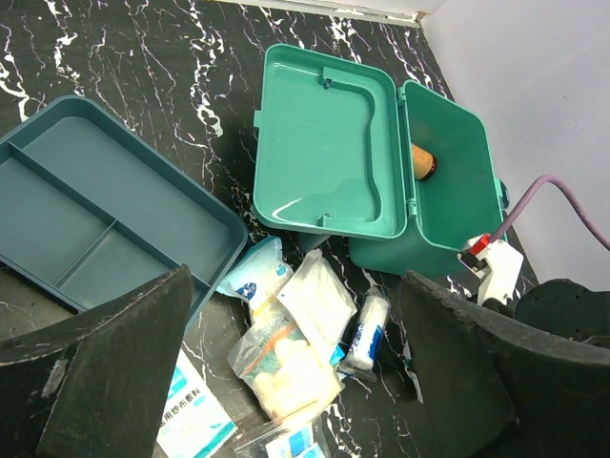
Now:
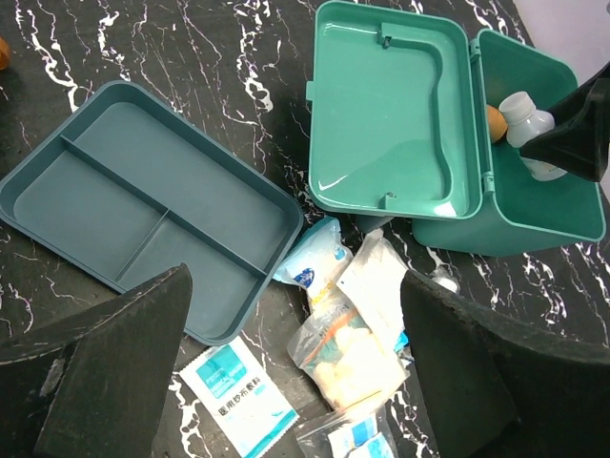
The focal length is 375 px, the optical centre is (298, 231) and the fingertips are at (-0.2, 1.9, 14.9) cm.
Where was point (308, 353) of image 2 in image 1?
[248, 363]
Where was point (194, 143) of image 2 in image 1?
[145, 160]
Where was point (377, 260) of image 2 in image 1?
[316, 276]
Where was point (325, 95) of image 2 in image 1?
[271, 124]
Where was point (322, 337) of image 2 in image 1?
[262, 348]
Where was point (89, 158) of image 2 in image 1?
[36, 166]
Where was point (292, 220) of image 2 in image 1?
[236, 237]
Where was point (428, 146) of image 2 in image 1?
[362, 175]
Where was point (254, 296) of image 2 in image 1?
[197, 307]
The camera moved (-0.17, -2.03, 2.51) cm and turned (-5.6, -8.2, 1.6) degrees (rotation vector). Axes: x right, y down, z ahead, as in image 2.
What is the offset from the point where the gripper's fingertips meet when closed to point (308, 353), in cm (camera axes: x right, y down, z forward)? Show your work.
Match in image 1: (248, 363)
Lens distortion: small
With the camera's turn undone = (248, 363) rotated by (5.6, 8.2, -1.6) degrees = (306, 323)
Shift in y = 323 − 353 = -30 px
Pixels from centre = 323 − 231 = 92 px
Depth = (focal length × move down − pixels from centre × move ahead) ÷ shift = (375 × (-2.03) − 92 × 2.51) ÷ (-30) = (-761.25 − 230.92) ÷ (-30) = -992.17 ÷ (-30) = 33.1 cm
Right of the camera = (x − centre x) × depth ÷ focal length = (308 − 298) × 33.1 ÷ 375 = 0.9 cm
Down from the camera = (y − centre y) × depth ÷ focal length = (353 − 231) × 33.1 ÷ 375 = 10.8 cm
Offset = (right, down, depth) − fingertips = (0.9, 10.8, 33.1) − (-0.2, 1.9, 14.9) = (1.1, 8.9, 18.2) cm
Between the fingers? no
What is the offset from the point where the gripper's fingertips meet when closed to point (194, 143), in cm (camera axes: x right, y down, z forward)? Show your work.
Match in image 1: (145, 160)
Lens distortion: small
With the camera's turn undone = (145, 160) rotated by (5.6, 8.2, -1.6) degrees = (200, 129)
Shift in y = 129 − 143 = -14 px
Pixels from centre = 129 − 231 = -102 px
Depth = (focal length × move down − pixels from centre × move ahead) ÷ shift = (375 × (-2.03) − (-102) × 2.51) ÷ (-14) = (-761.25 − (-256.02)) ÷ (-14) = -505.23 ÷ (-14) = 36.1 cm
Right of the camera = (x − centre x) × depth ÷ focal length = (194 − 298) × 36.1 ÷ 375 = -10.0 cm
Down from the camera = (y − centre y) × depth ÷ focal length = (143 − 231) × 36.1 ÷ 375 = -8.5 cm
Offset = (right, down, depth) − fingertips = (-10.0, -8.5, 36.1) − (-0.2, 1.9, 14.9) = (-9.8, -10.4, 21.2) cm
Between the fingers? no
